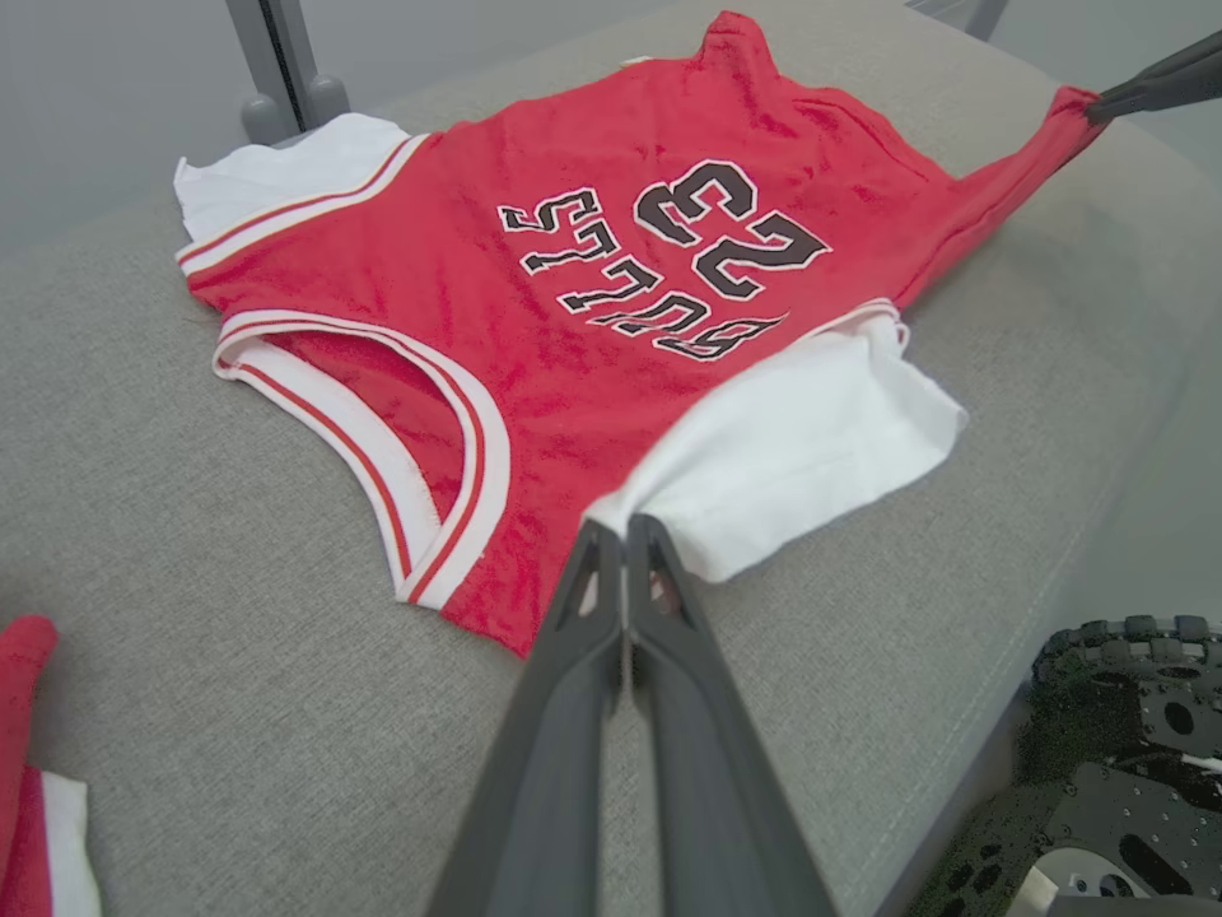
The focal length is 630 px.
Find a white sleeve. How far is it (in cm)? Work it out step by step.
Pixel: (262, 176)
Opposite edges: (181, 203), (401, 131)
Size in pixels = √((401 − 181)² + (203 − 131)²) = 231 px
Physical size ≈ 12.7 cm
Depth = focal length × physical size ÷ size in pixels = 630 × 12.7 ÷ 231 = 34.6 cm
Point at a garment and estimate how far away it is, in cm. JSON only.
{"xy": [500, 288], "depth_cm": 29.5}
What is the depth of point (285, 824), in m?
0.186
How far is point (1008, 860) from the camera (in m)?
0.421
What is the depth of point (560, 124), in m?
0.365
